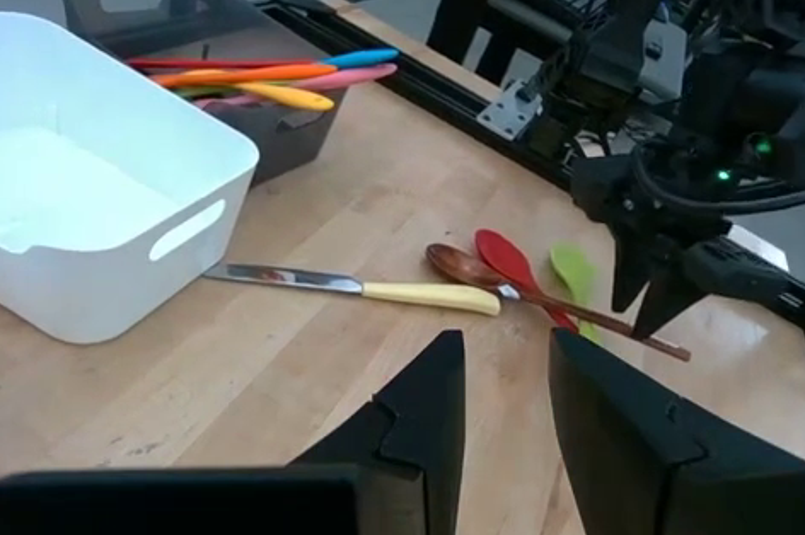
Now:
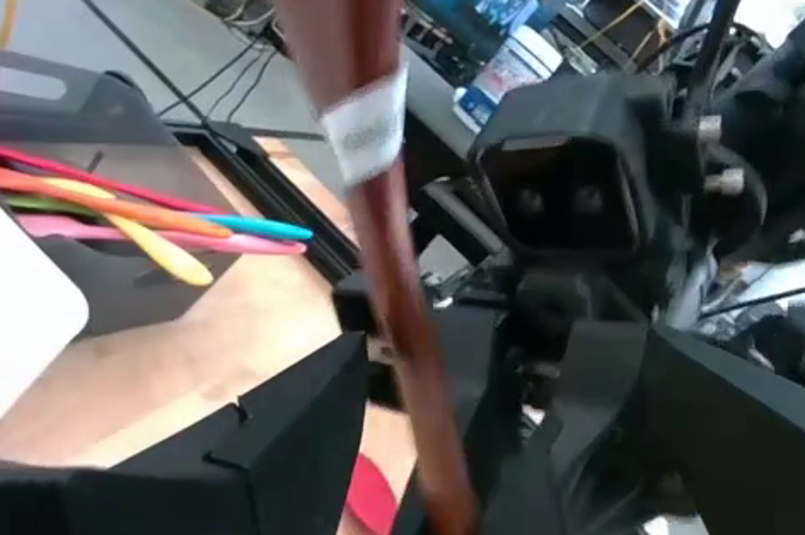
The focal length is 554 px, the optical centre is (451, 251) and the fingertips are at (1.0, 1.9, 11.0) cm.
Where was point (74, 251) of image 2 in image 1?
[229, 110]
